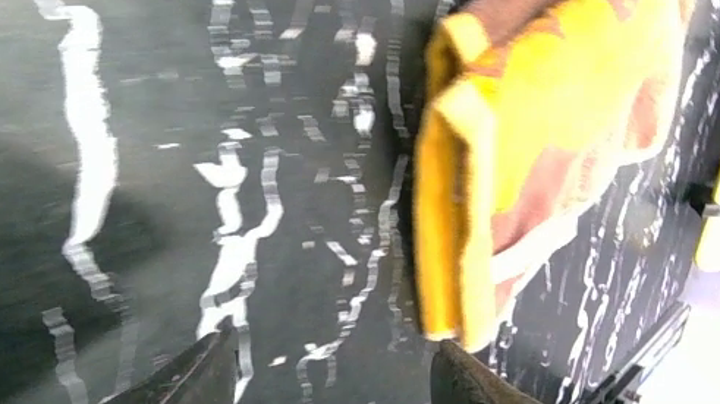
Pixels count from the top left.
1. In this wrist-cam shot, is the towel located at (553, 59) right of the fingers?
Yes
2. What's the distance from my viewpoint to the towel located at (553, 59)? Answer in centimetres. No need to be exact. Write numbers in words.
Twenty-three centimetres
